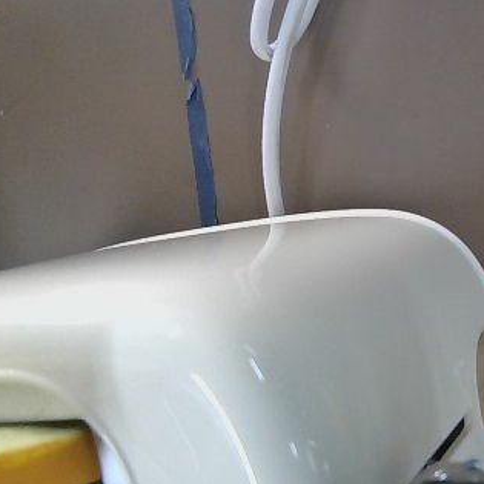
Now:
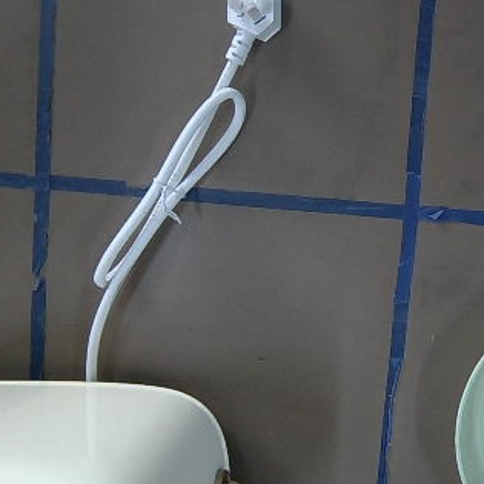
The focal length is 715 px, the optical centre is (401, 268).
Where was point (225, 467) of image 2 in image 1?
out of view
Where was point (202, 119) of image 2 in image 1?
out of view
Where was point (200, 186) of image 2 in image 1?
out of view
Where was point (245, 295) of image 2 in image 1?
out of view
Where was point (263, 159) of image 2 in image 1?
out of view
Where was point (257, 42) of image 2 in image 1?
out of view
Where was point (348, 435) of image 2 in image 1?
out of view
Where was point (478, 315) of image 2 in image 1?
out of view
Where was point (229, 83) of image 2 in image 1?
out of view
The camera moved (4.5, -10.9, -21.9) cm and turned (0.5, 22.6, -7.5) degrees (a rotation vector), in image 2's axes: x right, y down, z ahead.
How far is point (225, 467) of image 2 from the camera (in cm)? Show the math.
Match in image 1: out of view, so can't triangulate
Depth: about 47.5 cm
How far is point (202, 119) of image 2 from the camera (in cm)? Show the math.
Match in image 1: out of view, so can't triangulate
Depth: about 45.1 cm
